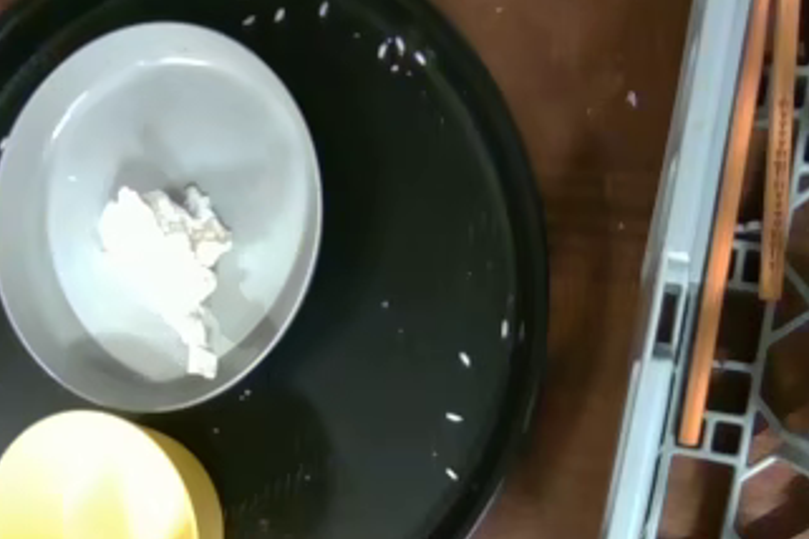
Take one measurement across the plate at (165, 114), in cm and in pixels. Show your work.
Real span ≈ 18.8 cm
Edge pixels: (156, 23), (156, 409)
Apparent span = 409 − 23 = 386 px
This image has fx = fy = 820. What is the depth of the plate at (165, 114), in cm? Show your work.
Distance = focal length × real span ÷ apparent span = 820 × 18.8 ÷ 386 = 39.9 cm
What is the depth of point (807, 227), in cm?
32.1
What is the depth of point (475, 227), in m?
0.37
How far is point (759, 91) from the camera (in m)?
0.32
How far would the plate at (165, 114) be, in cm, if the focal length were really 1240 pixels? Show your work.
Distance = focal length × real span ÷ apparent span = 1240 × 18.8 ÷ 386 = 60.4 cm
